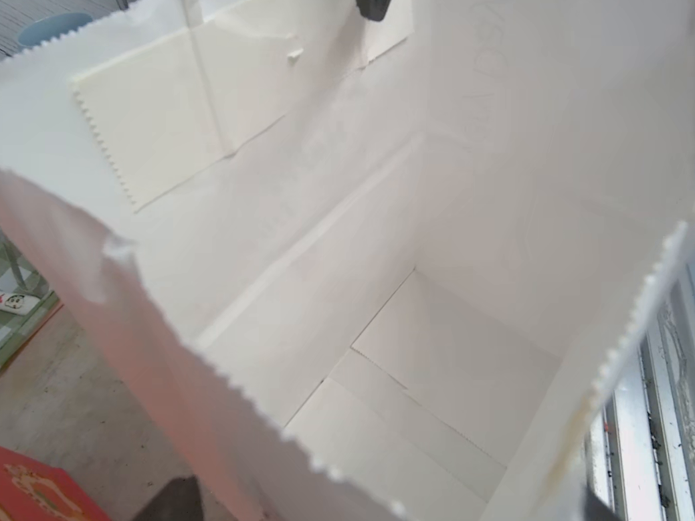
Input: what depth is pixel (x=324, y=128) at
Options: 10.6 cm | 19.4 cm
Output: 19.4 cm
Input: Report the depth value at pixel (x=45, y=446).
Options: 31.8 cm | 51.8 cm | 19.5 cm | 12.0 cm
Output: 31.8 cm
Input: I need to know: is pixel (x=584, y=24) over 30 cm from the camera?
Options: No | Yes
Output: No
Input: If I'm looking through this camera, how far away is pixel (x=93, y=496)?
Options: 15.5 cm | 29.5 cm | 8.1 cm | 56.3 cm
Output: 29.5 cm
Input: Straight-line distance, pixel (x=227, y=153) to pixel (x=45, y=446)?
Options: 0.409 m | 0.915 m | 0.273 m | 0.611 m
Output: 0.273 m
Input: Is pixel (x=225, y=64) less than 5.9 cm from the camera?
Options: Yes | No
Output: No
